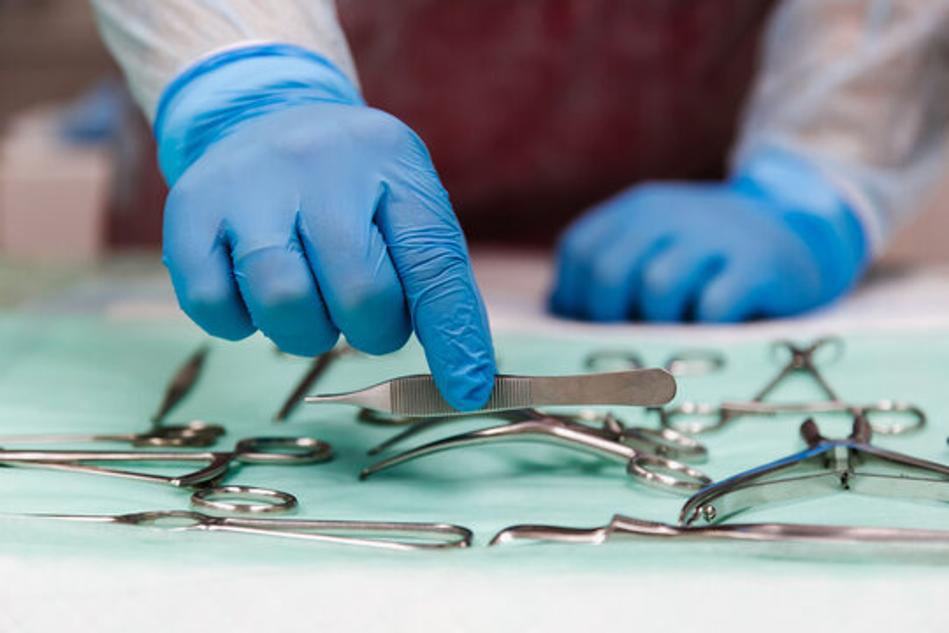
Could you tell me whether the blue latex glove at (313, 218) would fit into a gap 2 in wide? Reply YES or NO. NO
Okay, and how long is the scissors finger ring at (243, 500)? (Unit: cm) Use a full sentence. End to end, the scissors finger ring at (243, 500) spans about 3.3 cm.
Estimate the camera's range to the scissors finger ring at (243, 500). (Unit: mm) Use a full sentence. The range from the camera to the scissors finger ring at (243, 500) is 515 mm.
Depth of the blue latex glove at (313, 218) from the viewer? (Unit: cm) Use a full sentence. The range from the camera to the blue latex glove at (313, 218) is 53.4 cm.
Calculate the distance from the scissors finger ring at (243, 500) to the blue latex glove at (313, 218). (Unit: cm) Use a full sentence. The Euclidean distance from the scissors finger ring at (243, 500) to the blue latex glove at (313, 218) measures 9.7 cm.
